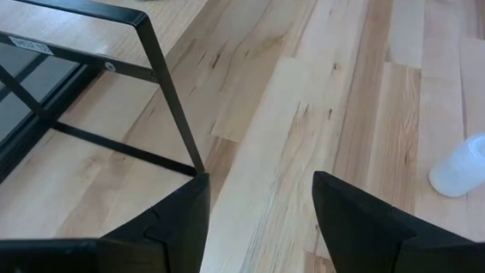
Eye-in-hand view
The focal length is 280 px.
Seen from the wrist camera, the translucent bottle located at (477,160) is offset from the fingertips by 0.179 meters right.
The along-axis distance from the fingertips to the translucent bottle located at (477,160) works out to 0.100 meters.
